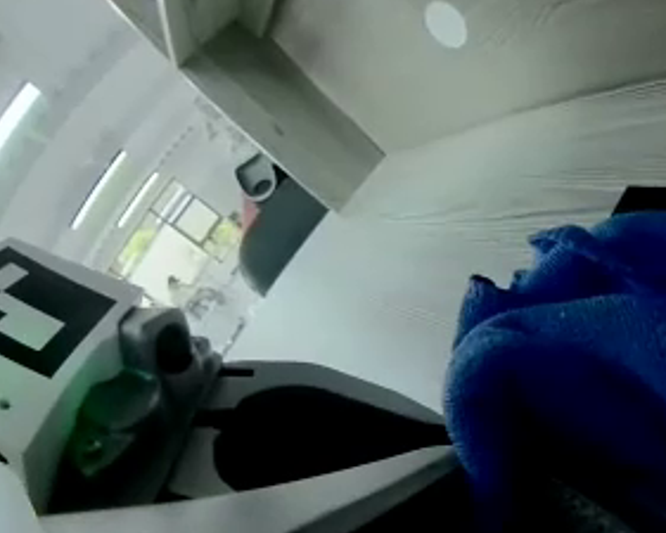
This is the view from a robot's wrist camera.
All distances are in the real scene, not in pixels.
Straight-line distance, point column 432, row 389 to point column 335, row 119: 510 millimeters.
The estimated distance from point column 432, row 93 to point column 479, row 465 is 413 millimeters.
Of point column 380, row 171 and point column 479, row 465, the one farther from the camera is point column 380, row 171.
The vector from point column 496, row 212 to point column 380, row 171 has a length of 363 millimeters.
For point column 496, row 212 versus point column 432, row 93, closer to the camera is point column 496, row 212.
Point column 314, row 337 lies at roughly 390 millimeters from the camera.
